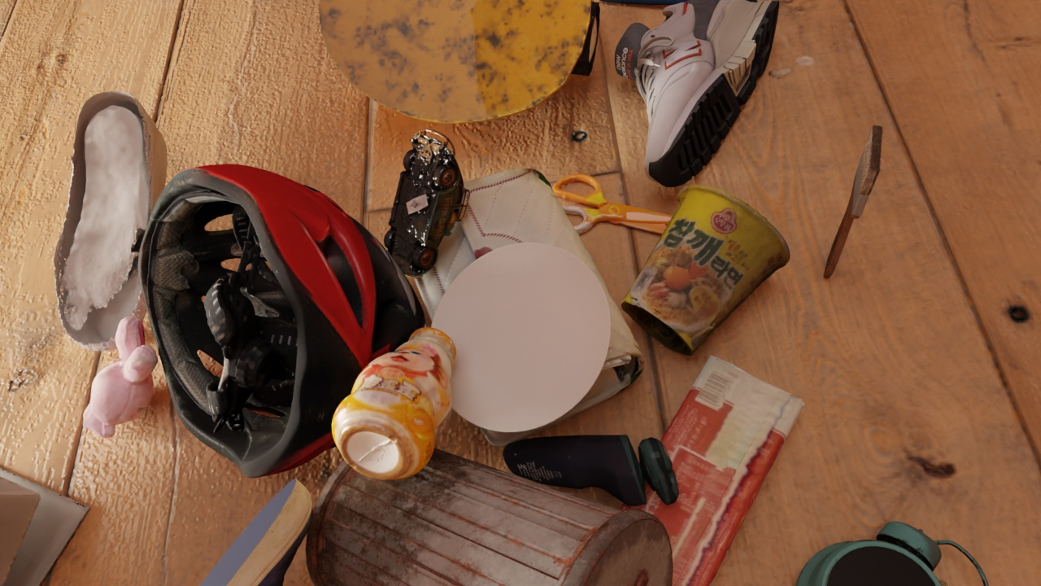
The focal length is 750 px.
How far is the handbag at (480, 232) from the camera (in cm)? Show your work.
Edges: (464, 183), (592, 406)
Physical span ≈ 20.6 cm
Span in pixels = √((592 − 464)² + (406 − 183)²) = 257 px
Depth = focal length × physical span / span in pixels = 750 × 20.6 / 257 = 60.1 cm
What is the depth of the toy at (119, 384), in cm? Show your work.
Edges: (141, 320), (90, 431)
Physical span ≈ 10.3 cm
Span in pixels = √((141 − 90)² + (431 − 320)²) = 122 px
Depth = focal length × physical span / span in pixels = 750 × 10.3 / 122 = 63.3 cm
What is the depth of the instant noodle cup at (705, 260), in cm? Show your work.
Edges: (638, 325), (755, 209)
Physical span ≈ 12.9 cm
Span in pixels = √((755 − 638)² + (325 − 209)²) = 165 px
Depth = focal length × physical span / span in pixels = 750 × 12.9 / 165 = 58.6 cm
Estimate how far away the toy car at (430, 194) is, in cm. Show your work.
Edges: (444, 135), (410, 276)
Physical span ≈ 11.0 cm
Span in pixels = √((444 − 410)² + (276 − 135)²) = 145 px
Depth = focal length × physical span / span in pixels = 750 × 11.0 / 145 = 56.9 cm
